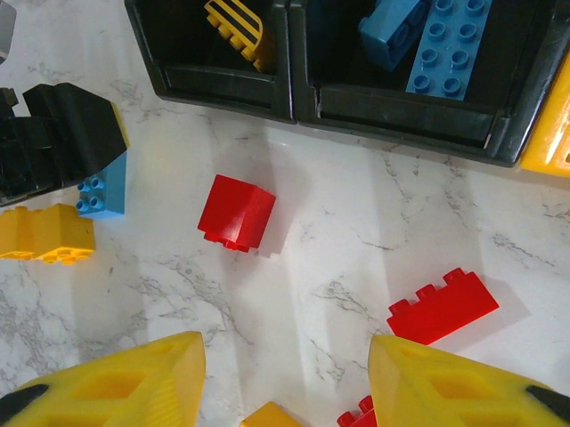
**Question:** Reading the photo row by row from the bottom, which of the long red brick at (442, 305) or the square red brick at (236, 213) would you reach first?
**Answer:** The long red brick

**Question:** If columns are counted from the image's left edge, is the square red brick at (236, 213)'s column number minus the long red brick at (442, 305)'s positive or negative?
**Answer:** Negative

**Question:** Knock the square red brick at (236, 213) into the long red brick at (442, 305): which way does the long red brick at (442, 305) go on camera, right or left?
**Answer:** Right

